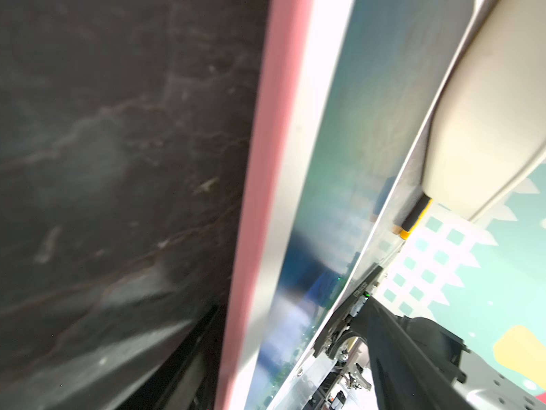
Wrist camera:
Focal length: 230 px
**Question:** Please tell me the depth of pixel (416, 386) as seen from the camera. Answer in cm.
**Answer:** The depth is 5.8 centimeters.

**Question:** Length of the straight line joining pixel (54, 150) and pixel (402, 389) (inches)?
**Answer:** Roughly 3.8 inches.

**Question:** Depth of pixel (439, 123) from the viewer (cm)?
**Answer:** 19.6 centimeters.

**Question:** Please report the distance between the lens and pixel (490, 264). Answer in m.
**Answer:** Depth: 0.498 meters.

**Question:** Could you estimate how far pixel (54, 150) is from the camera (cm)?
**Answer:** Depth: 3.9 centimeters.

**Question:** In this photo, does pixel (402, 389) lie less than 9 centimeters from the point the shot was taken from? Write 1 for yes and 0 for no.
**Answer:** 1

